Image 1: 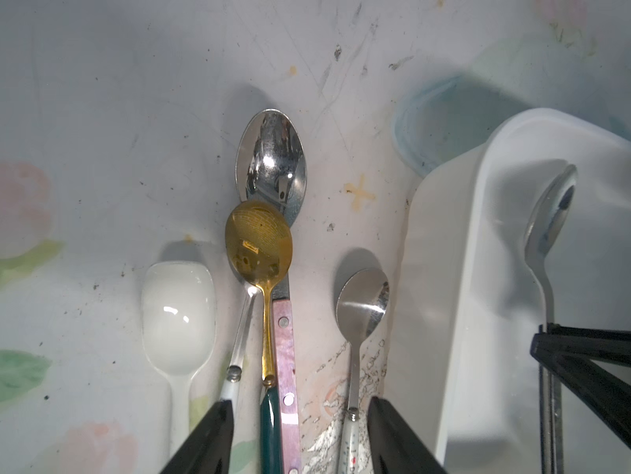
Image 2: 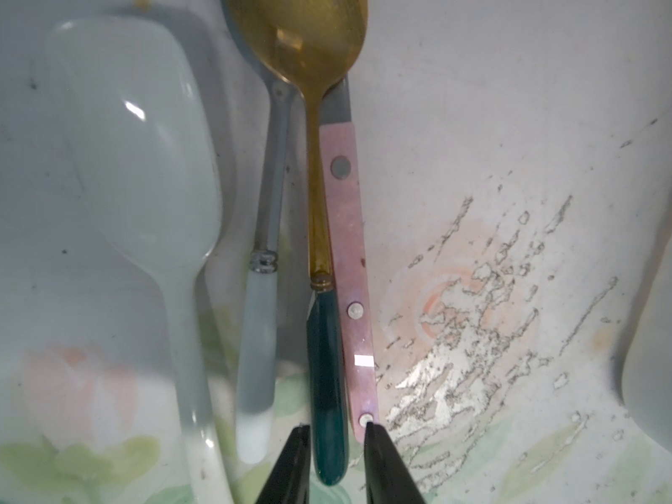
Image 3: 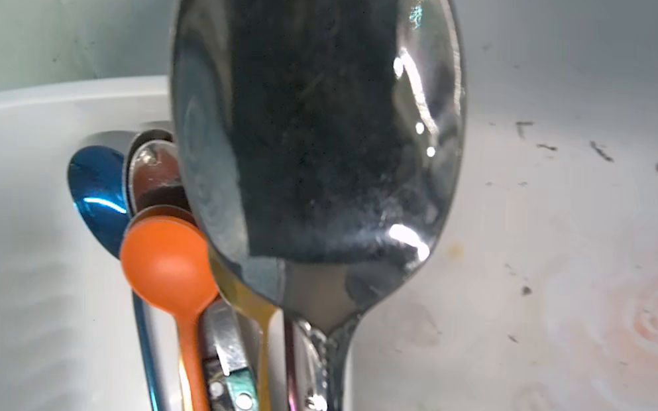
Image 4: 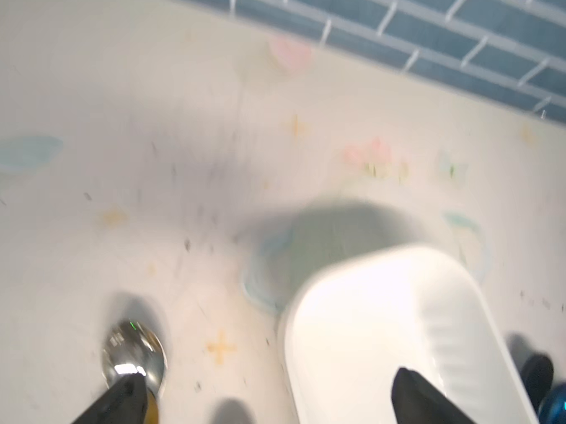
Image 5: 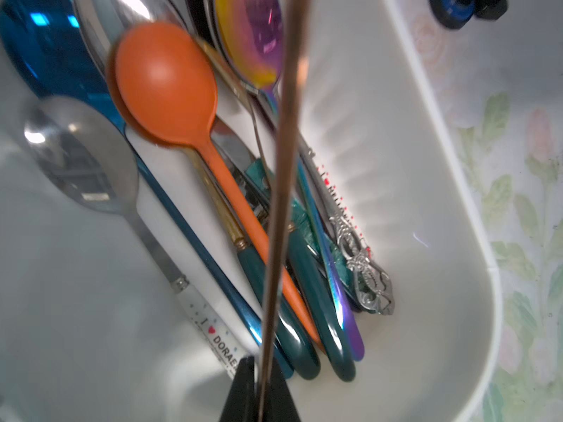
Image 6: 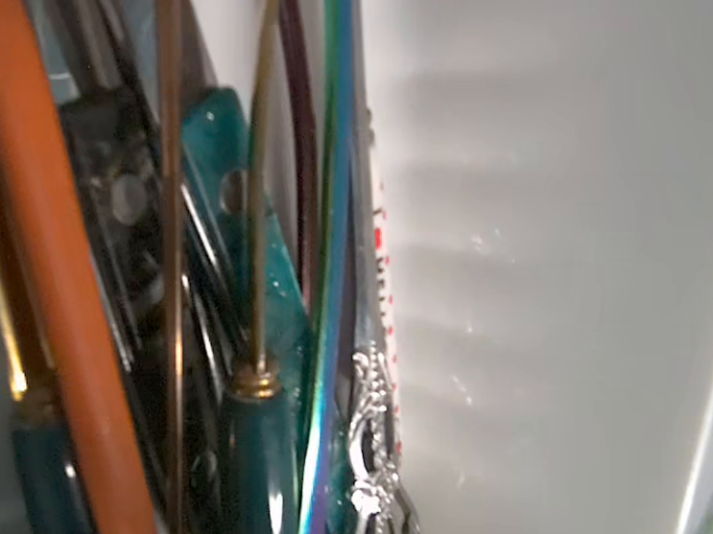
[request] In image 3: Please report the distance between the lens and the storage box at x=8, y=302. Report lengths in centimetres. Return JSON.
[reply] {"result_cm": 19.6}
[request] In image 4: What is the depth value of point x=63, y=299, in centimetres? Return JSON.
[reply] {"result_cm": 20.4}
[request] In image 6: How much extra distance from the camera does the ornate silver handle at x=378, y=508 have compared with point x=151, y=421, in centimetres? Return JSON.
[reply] {"result_cm": 4.0}
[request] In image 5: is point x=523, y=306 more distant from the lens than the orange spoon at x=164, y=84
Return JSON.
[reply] {"result": true}
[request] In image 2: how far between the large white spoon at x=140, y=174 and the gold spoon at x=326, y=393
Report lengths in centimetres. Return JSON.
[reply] {"result_cm": 8.9}
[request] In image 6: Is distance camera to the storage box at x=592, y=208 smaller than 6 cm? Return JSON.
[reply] {"result": false}
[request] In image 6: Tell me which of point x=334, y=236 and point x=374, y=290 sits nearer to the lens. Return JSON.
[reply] {"result": "point x=334, y=236"}
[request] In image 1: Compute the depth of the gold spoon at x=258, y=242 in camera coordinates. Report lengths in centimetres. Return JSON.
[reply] {"result_cm": 14.5}
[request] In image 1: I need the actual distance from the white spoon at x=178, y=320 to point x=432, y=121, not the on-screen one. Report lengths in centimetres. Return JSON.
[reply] {"result_cm": 20.8}
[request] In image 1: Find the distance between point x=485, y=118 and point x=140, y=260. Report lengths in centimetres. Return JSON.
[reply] {"result_cm": 25.8}
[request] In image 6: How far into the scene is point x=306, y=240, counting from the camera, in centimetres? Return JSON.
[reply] {"result_cm": 10.4}
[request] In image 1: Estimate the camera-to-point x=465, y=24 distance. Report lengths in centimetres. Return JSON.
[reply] {"result_cm": 20.9}
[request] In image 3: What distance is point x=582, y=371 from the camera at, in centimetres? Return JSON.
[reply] {"result_cm": 19.1}
